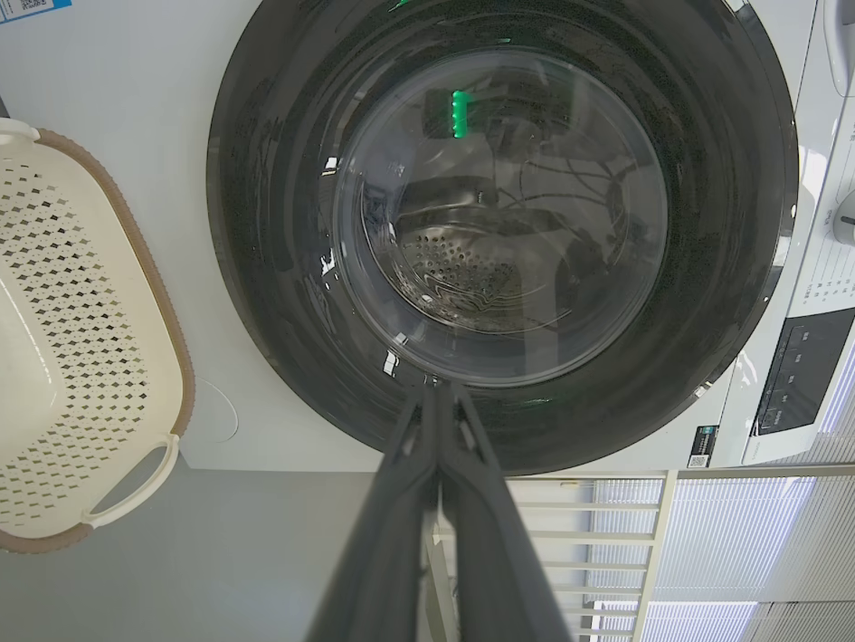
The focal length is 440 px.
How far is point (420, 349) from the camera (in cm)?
44.3
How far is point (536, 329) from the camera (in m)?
0.43
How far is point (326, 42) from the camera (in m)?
0.30
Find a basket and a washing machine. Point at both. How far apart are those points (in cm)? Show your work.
Basket: pixel (35, 378), depth ≈ 39.7 cm
Washing machine: pixel (509, 197), depth ≈ 38.3 cm
Difference across the image ≈ 46.8 cm
Depth difference = 39.7 - 38.3 = 1.4 cm
Straight-line distance = √(difference across the image² + depth difference²) = √(46.8² + 1.4²) = 46.8 cm
